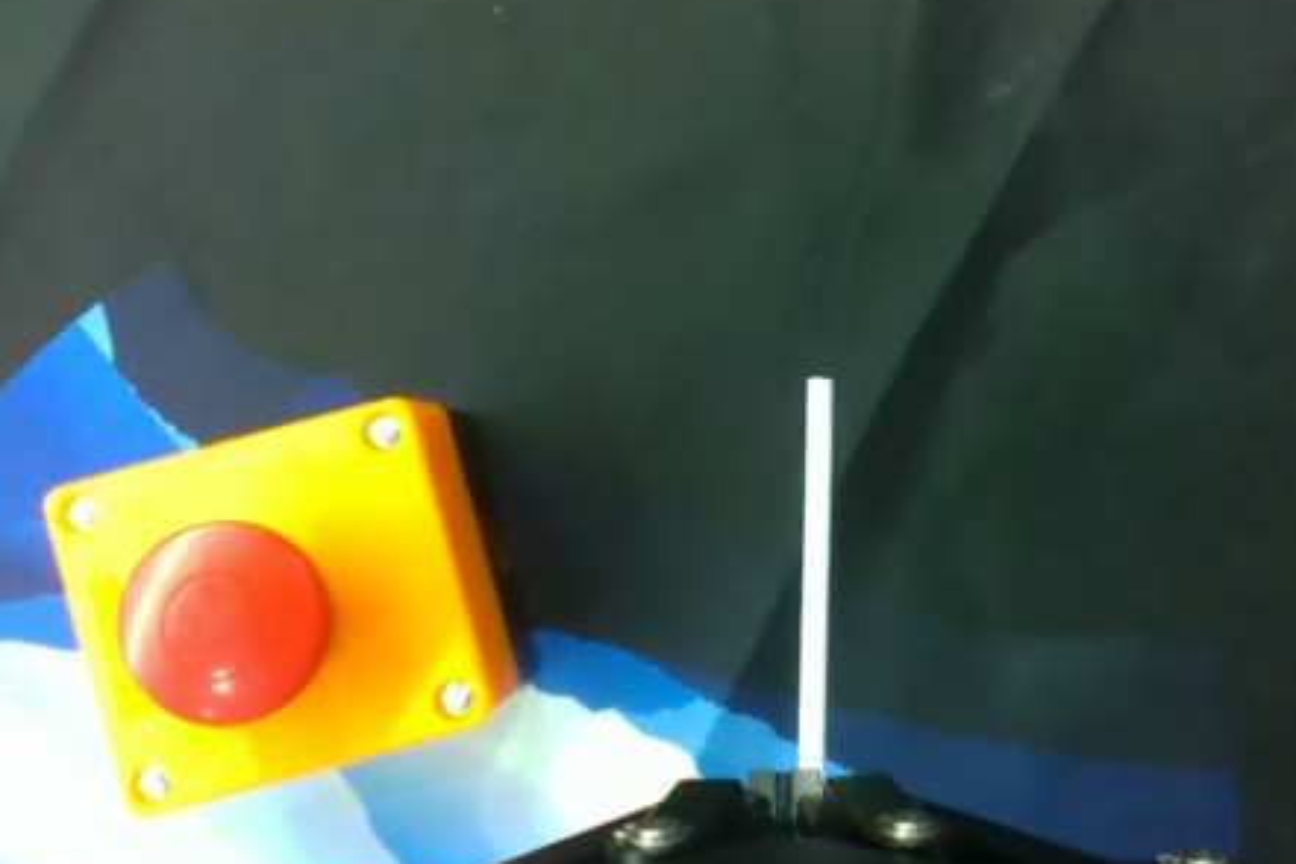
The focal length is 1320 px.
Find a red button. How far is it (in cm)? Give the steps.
Location: (227, 598)
Edges: (121, 624), (327, 624)
Apparent size = 327 - 121 = 206 px
Physical size: about 3.7 cm
Depth = focal length * physical size / apparent size = 1320 * 3.7 / 206 = 23.7 cm
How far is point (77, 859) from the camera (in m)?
0.33
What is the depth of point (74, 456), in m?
0.34
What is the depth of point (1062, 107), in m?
0.35
